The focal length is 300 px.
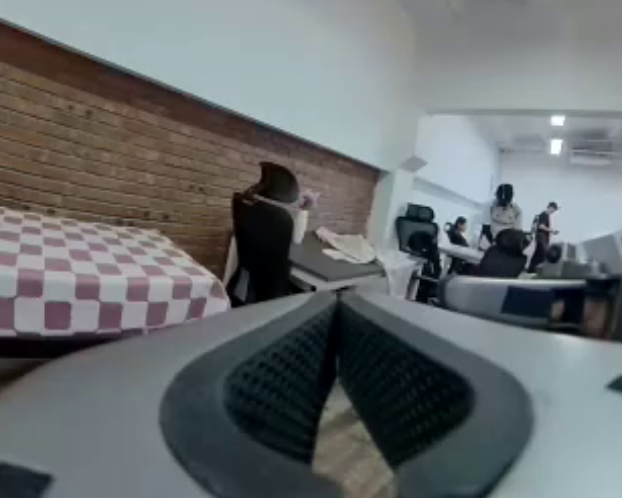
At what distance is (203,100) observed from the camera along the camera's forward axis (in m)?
1.412

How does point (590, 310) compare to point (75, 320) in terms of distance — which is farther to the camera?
point (75, 320)

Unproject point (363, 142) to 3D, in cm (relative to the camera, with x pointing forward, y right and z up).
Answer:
(247.6, 45.0, 89.1)

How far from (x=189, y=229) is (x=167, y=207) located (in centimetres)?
19.4

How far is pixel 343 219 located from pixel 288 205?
4.452 feet

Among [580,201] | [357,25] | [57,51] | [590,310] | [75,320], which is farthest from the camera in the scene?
[580,201]

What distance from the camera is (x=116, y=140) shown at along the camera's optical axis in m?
1.288

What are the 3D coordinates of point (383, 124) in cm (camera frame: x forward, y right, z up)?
(264.0, 68.6, 113.9)

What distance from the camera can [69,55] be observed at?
0.984m

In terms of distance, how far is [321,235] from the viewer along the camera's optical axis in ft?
7.370

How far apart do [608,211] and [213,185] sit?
7.357m

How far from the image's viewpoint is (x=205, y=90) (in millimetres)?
1375

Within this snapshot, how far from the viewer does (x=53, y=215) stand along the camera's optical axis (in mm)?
1208

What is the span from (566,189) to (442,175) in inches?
150.82

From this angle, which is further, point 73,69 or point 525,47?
point 525,47

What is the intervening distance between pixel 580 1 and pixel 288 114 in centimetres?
298.1

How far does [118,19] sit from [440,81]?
286.2cm

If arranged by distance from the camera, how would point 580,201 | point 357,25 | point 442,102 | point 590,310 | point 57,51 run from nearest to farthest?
point 590,310 < point 57,51 < point 357,25 < point 442,102 < point 580,201

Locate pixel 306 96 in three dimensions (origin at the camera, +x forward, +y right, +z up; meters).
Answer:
(1.866, -0.039, 1.007)

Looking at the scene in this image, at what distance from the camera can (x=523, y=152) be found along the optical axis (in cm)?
582.6

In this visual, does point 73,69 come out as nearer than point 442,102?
Yes

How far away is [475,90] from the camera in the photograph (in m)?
2.403

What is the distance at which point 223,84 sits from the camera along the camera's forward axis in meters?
1.432
